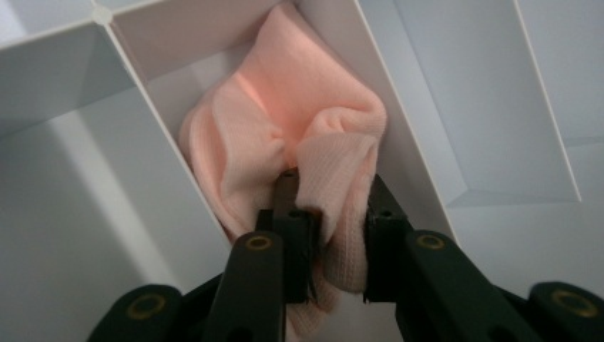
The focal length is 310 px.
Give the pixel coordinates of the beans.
I can't find the beans in this picture.
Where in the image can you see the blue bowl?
I don't see the blue bowl anywhere in the frame.
